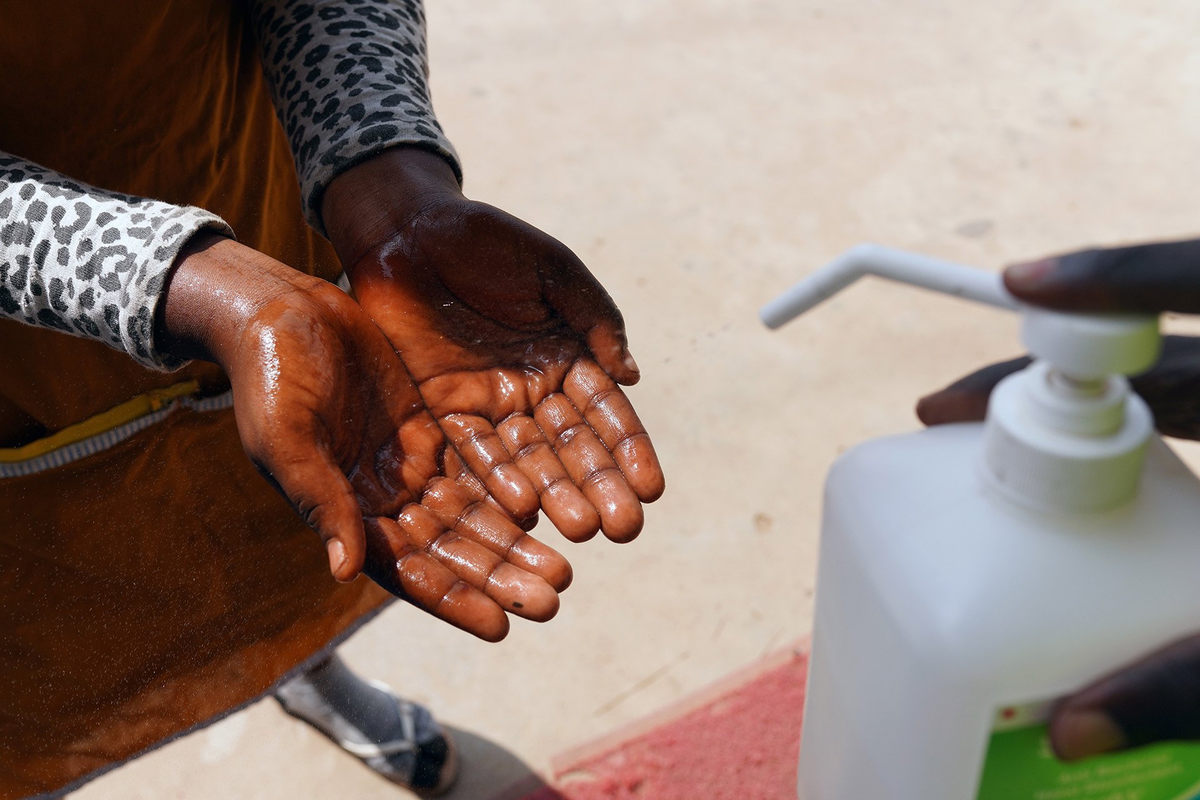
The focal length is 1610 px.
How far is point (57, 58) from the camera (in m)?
0.526
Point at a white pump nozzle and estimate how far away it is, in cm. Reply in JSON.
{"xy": [1042, 403], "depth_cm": 37.0}
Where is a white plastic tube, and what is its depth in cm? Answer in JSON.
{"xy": [892, 272], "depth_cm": 38.2}
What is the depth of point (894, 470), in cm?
39.7
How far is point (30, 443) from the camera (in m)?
0.555
